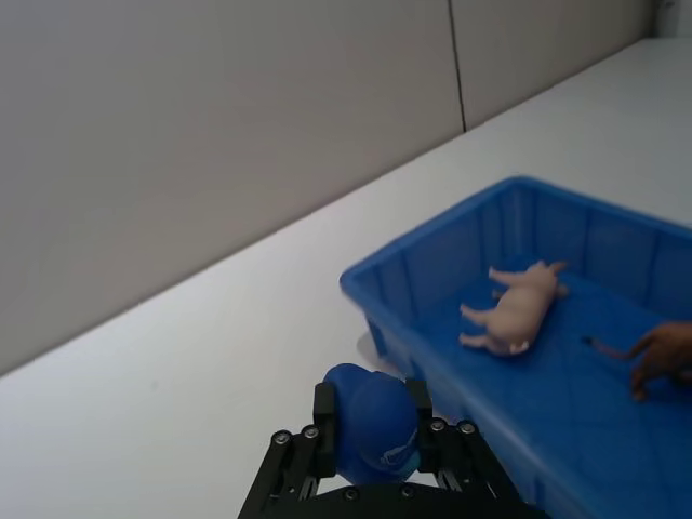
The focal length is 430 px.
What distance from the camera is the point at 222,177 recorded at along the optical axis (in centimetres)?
47.4

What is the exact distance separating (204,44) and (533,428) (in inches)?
16.94

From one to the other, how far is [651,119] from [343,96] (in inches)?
14.65

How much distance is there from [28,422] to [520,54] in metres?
0.736

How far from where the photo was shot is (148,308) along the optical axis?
1.503 feet

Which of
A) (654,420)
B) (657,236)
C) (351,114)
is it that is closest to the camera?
(654,420)

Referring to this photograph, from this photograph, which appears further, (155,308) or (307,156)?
(307,156)

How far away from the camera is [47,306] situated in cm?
43.3

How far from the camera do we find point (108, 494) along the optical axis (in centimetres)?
28.8

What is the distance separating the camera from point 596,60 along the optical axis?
2.308 feet

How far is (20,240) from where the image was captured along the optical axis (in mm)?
399

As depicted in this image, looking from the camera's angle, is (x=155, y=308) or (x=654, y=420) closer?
(x=654, y=420)

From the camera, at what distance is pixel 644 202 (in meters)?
0.389

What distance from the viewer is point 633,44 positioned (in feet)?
2.391

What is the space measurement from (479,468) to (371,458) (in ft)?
0.121

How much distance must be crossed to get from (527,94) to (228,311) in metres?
0.557

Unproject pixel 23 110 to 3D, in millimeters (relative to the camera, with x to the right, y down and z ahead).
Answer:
(-281, -123, 365)

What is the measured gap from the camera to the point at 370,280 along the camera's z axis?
301 mm

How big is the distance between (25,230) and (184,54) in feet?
0.741

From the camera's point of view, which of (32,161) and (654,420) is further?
(32,161)

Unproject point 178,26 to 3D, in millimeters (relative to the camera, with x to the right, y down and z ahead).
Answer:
(-160, -215, 400)

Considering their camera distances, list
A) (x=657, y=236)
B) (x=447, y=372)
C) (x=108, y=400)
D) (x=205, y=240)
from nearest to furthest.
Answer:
1. (x=447, y=372)
2. (x=657, y=236)
3. (x=108, y=400)
4. (x=205, y=240)

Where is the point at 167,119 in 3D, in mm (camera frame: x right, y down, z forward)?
(-181, -134, 424)
